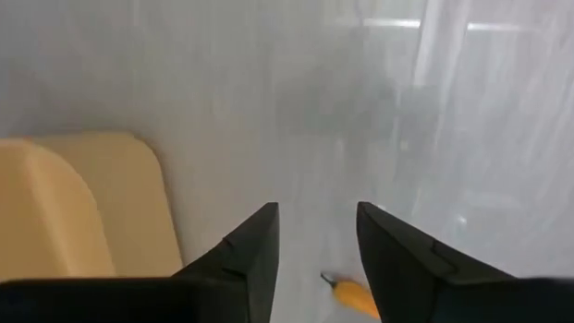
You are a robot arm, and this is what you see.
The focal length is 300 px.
How far is the carrot stick at [353, 294] away from pixel [440, 34]? ~18.9cm
Looking at this photo, what's the depth of the carrot stick at [353, 294]? Around 22.9cm.
Which one is closer up, pixel [303, 171] or pixel [440, 34]? The closer one is pixel [440, 34].
What's the range from the camera to pixel [103, 60]? Maybe 21.6cm.
